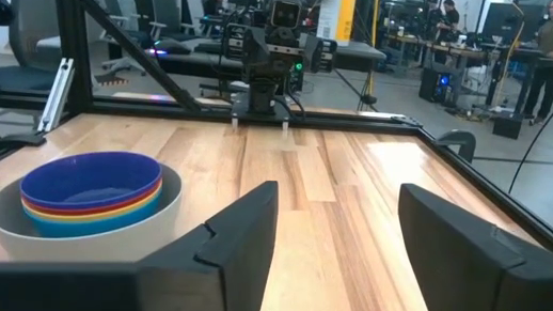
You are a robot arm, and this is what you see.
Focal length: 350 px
The forward offset of the dark blue bowl at [90, 179] from the gripper's fingertips along the approach axis is 236 millimetres.
To line the gripper up with the dark blue bowl at [90, 179], it needs to move 251 millimetres left.
